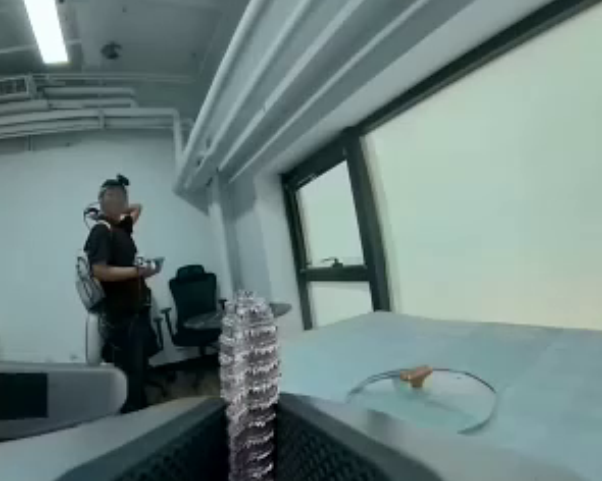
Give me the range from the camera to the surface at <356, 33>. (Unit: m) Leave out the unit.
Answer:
1.28
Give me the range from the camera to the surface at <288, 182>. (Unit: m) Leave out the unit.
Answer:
2.65
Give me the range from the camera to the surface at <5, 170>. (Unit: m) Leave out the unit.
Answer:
2.30
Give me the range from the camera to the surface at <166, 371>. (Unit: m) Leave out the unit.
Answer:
2.82
